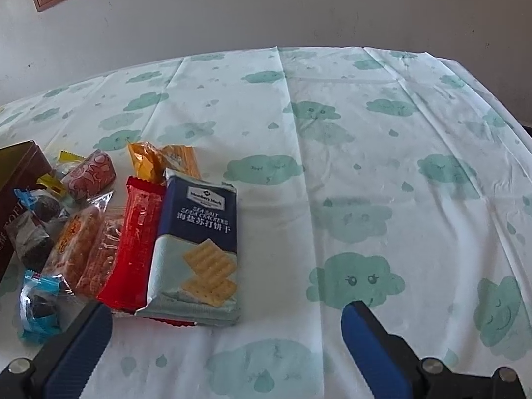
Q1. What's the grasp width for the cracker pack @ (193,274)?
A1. 55 millimeters

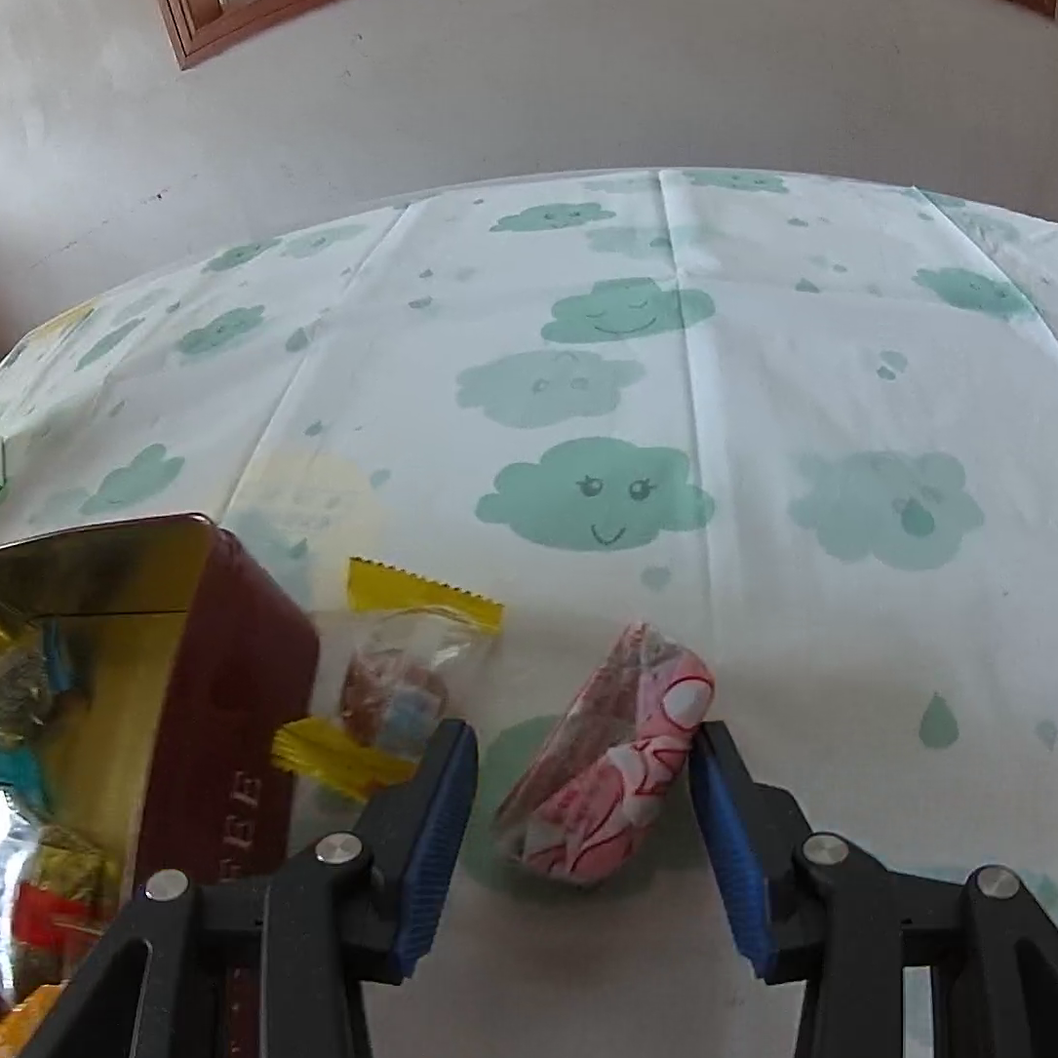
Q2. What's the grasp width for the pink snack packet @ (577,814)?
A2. 24 millimeters

